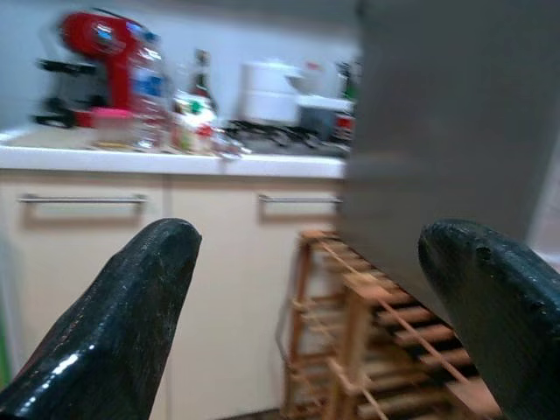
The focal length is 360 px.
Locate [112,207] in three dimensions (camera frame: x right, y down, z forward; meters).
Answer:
(-0.321, 0.008, 0.661)

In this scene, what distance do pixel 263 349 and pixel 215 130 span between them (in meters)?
0.549

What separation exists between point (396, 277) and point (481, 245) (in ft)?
1.833

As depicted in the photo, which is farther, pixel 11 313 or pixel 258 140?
pixel 258 140

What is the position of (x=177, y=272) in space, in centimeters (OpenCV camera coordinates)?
(-2.6, 1.7, 8.6)

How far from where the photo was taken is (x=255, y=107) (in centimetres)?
100.8

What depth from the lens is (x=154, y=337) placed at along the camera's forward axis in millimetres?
72

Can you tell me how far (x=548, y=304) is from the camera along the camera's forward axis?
6.0cm

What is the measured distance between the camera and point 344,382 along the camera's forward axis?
0.623 m

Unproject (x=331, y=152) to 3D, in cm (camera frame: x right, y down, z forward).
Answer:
(11.7, -12.0, 82.7)

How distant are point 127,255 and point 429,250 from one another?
0.255 feet

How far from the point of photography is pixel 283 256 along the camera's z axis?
811 mm

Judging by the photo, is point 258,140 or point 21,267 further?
point 258,140

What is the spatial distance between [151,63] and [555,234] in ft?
2.227

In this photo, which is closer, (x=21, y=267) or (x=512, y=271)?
(x=512, y=271)

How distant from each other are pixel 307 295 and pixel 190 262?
78.6 centimetres

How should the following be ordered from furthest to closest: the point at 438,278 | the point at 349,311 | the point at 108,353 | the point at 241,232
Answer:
the point at 241,232
the point at 349,311
the point at 438,278
the point at 108,353

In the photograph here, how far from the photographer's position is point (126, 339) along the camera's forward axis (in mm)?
60

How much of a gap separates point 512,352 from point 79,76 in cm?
116.9

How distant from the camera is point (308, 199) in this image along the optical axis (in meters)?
0.775

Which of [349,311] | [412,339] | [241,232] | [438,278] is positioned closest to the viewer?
[438,278]

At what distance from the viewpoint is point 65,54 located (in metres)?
1.010

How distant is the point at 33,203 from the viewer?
620 mm
